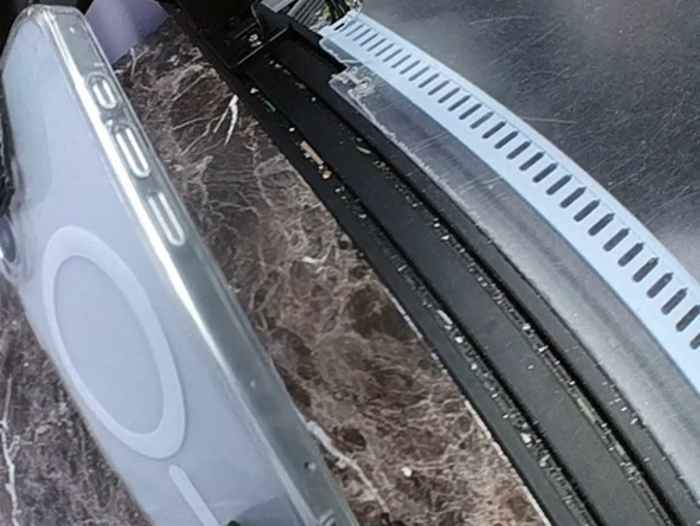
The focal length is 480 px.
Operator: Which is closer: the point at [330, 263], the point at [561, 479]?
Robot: The point at [561, 479]
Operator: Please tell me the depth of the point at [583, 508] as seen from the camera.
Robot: Around 17 centimetres
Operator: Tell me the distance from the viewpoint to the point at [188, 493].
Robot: Around 9 centimetres
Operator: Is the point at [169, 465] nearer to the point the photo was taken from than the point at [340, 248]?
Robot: Yep
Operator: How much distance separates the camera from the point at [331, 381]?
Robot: Around 24 centimetres
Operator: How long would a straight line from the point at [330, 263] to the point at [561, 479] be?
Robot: Around 17 centimetres
